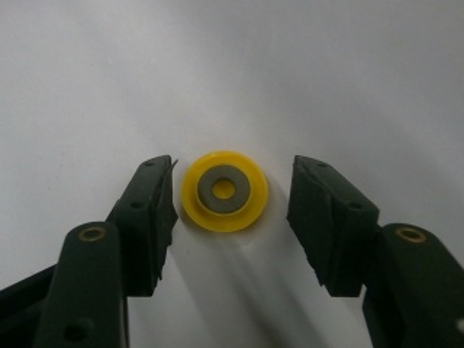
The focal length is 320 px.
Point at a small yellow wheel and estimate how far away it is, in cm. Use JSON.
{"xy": [225, 190], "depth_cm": 11.4}
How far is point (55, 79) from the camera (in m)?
0.140
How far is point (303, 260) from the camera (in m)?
0.104
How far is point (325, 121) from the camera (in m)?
0.121
